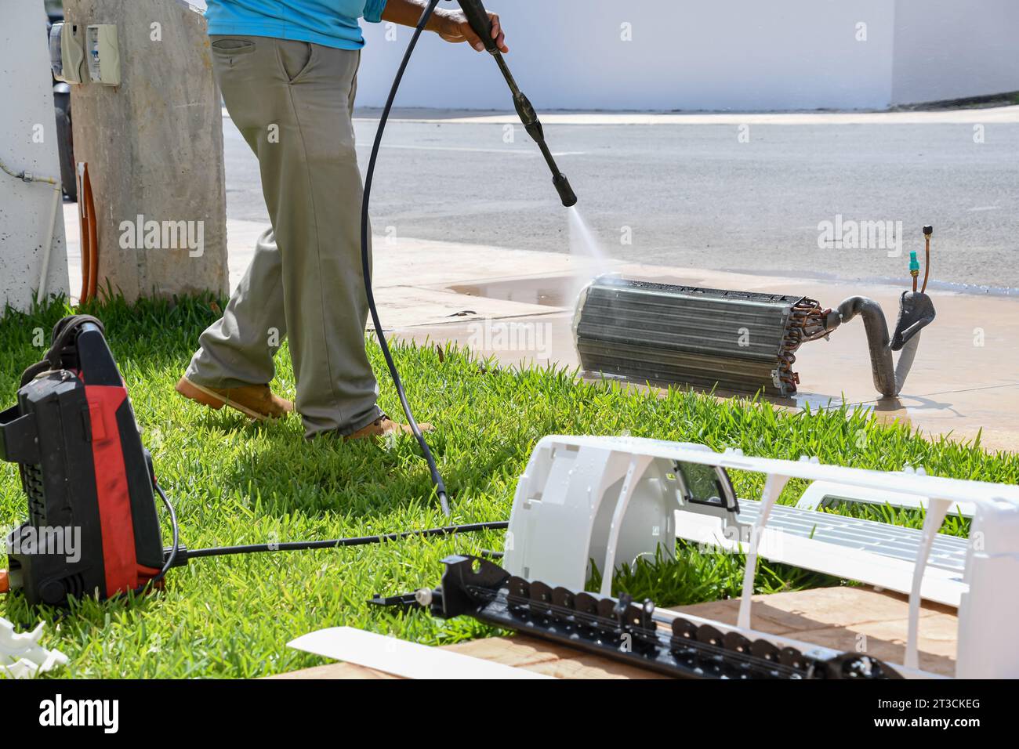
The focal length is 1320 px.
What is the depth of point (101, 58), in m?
6.285
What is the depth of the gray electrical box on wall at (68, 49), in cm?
634.8
